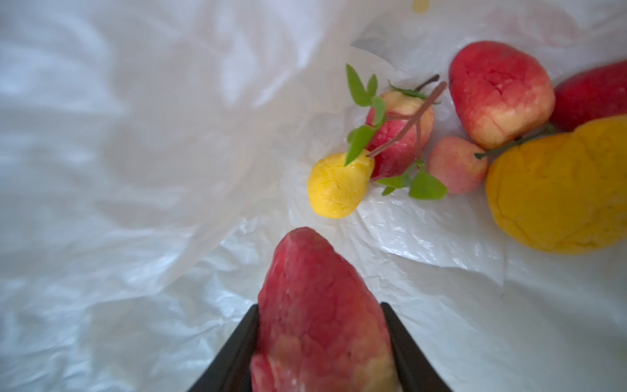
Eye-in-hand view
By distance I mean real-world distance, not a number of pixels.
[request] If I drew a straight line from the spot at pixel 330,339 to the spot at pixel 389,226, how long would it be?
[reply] roughly 147 millimetres
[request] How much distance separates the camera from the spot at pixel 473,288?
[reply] roughly 160 millimetres
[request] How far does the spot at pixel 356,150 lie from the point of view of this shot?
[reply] roughly 158 millimetres
